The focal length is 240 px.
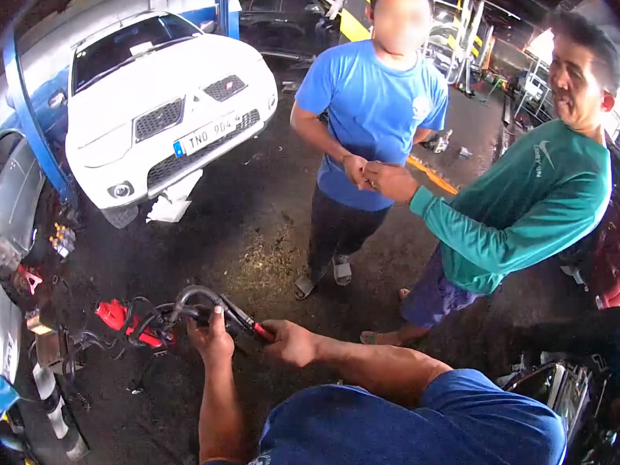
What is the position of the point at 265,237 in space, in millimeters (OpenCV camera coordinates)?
(-323, 37, 1758)

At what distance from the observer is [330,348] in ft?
1.15

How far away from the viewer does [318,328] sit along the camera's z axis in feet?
4.85

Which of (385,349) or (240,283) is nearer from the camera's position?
(385,349)

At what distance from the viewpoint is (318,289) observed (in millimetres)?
1551

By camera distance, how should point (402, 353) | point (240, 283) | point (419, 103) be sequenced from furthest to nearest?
point (240, 283), point (419, 103), point (402, 353)

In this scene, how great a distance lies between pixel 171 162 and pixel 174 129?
200mm

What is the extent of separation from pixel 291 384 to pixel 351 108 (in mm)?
719

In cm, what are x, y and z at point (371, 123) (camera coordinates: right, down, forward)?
(18.6, -33.8, 67.4)

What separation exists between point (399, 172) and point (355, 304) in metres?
1.19

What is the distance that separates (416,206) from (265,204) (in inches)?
60.66

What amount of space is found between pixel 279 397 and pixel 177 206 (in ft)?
6.34

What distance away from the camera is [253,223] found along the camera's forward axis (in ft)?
5.92

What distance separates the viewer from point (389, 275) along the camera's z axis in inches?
64.29

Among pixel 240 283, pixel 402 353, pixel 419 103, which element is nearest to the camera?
pixel 402 353

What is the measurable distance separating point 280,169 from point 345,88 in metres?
1.74

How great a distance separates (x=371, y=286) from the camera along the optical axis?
1.60 m

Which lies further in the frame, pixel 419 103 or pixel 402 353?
pixel 419 103

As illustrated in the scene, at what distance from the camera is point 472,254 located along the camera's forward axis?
1.458 ft

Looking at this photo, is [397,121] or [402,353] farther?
[397,121]

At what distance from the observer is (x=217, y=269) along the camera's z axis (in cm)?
156.7

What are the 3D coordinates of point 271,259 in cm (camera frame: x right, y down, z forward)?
(-26.2, 18.6, 163.4)

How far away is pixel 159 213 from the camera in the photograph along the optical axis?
1799mm
